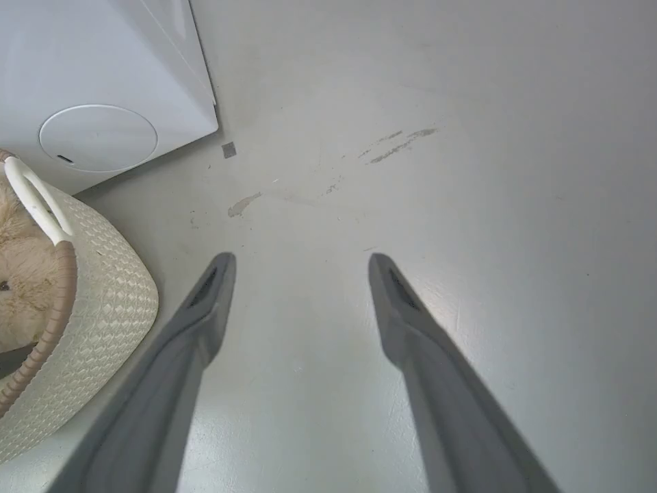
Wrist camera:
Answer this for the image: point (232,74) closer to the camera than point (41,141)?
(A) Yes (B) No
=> (B)
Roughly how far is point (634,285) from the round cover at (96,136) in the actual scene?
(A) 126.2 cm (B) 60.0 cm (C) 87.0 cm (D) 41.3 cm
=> (B)
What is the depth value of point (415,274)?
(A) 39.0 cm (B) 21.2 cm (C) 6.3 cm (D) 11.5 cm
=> (A)
